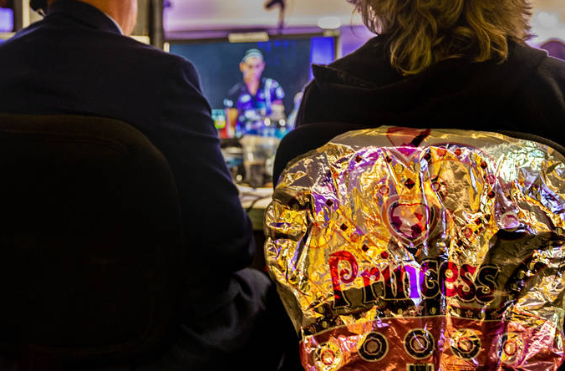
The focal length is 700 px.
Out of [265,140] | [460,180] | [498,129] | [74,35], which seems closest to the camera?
[460,180]

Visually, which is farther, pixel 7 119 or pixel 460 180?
pixel 7 119

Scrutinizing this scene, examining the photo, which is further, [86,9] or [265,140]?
[265,140]

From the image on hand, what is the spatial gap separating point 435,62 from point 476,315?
1.30ft

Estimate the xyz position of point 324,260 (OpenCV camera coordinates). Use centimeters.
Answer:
(5, 9, 85)

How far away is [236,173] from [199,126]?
807 millimetres

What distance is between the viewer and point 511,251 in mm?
814

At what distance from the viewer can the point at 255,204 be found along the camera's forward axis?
57.5 inches

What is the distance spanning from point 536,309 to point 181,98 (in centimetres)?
61

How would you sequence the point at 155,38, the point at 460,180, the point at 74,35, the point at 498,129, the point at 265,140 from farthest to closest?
1. the point at 155,38
2. the point at 265,140
3. the point at 74,35
4. the point at 498,129
5. the point at 460,180

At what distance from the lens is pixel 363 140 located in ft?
2.81

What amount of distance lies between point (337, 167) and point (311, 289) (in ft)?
0.50

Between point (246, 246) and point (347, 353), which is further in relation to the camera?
point (246, 246)

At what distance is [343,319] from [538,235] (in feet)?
0.82

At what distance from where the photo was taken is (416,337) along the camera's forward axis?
2.70 feet

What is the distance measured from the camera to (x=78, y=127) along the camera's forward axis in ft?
3.09

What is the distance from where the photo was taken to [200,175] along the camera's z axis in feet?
3.64

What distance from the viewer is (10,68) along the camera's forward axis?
1.14m

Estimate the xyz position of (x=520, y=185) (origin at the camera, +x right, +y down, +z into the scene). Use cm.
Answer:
(28, 0, 81)

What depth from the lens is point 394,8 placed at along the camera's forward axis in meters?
1.12

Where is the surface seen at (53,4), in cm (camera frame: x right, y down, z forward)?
(-41, -33, 126)

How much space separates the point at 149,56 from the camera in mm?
1104

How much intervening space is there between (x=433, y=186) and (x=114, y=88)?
1.77ft
